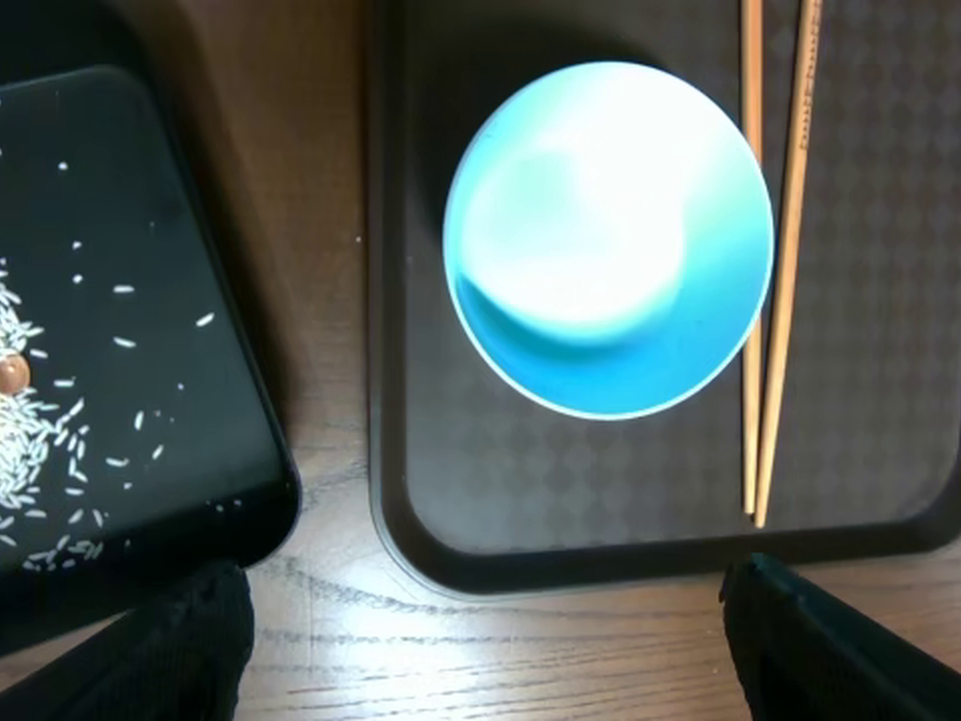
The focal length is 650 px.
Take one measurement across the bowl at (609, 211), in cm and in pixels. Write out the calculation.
Real size ≈ 12.0 cm
Edges: (607, 63), (607, 419)
Size in pixels = 419 − 63 = 356 px
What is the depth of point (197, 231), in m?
0.235
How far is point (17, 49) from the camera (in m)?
0.216
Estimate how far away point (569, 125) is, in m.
0.243
